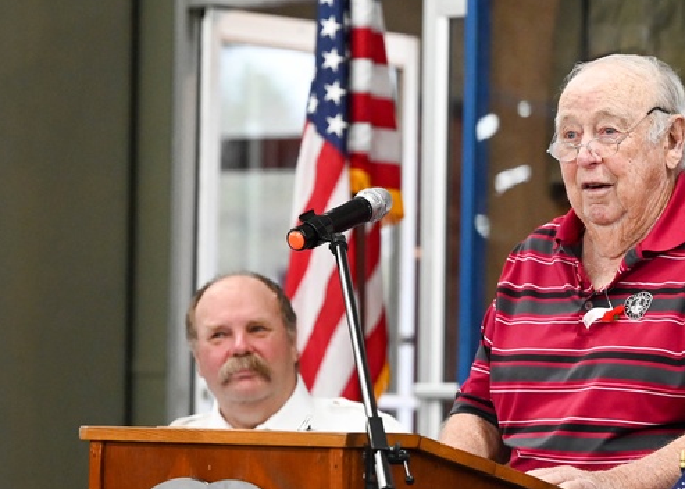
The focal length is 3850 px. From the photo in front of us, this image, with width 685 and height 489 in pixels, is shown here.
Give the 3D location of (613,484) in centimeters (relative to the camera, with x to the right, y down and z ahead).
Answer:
(37, 33, 523)

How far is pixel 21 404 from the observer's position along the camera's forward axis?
38.4ft

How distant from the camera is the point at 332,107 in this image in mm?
10240

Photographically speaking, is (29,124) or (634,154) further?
(29,124)

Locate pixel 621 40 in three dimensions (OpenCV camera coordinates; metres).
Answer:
(0.76, -0.56, 10.53)

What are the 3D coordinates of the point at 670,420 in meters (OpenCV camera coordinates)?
(0.47, 0.25, 5.54)

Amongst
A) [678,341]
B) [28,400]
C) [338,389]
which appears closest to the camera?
[678,341]

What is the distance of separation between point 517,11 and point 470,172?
0.48 m

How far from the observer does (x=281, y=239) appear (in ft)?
42.4

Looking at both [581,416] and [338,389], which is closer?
[581,416]

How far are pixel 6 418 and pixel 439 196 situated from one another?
148 centimetres

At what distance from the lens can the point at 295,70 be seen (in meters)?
12.9

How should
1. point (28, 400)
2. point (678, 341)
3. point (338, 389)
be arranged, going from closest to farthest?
point (678, 341), point (338, 389), point (28, 400)

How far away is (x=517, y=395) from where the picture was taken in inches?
229

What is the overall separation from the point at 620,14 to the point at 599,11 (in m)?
0.09

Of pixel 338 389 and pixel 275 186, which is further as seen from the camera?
pixel 275 186

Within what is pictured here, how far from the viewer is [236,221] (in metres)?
12.8

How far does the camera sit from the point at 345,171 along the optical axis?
10207mm

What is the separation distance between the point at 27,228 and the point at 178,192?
2.61 ft

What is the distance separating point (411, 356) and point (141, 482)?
275 inches

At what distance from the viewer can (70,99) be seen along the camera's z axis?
12126 mm

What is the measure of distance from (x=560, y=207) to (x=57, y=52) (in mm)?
2099

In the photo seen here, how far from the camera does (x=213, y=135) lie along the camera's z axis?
1259 centimetres
